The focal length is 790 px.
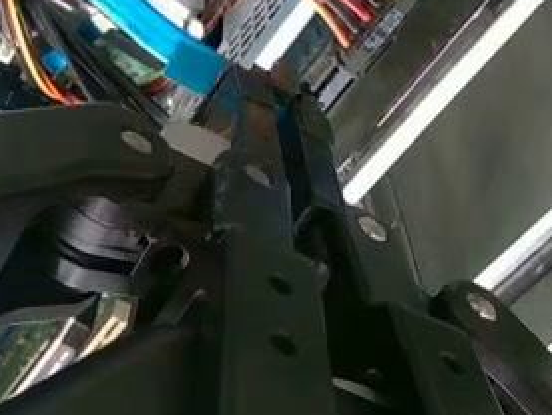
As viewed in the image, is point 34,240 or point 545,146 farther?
point 545,146

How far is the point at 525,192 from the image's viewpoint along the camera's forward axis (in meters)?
0.238

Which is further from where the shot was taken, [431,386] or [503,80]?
[503,80]

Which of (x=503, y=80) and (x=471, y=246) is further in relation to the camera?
(x=503, y=80)

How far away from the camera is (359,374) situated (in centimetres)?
11.0

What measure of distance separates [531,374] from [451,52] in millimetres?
97

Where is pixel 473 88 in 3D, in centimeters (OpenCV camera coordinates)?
(7.5, -4.6, 30.9)

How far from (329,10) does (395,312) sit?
9.3 centimetres

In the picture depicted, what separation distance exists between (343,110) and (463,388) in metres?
0.113

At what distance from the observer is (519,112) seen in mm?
270

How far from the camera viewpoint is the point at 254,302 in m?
0.090

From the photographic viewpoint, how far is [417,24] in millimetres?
187

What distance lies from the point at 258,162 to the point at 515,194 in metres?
0.140

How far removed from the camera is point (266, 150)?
13.4cm

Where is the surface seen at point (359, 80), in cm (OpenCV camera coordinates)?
(2.0, -3.1, 19.4)

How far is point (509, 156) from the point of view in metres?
0.264

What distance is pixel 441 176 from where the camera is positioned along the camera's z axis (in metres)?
0.300

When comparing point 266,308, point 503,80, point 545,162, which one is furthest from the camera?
point 503,80

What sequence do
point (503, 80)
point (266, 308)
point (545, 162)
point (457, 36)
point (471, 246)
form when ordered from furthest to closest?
point (503, 80), point (471, 246), point (545, 162), point (457, 36), point (266, 308)

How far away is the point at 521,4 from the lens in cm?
18.3

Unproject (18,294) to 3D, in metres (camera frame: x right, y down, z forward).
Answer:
(-0.035, 0.012, 0.106)
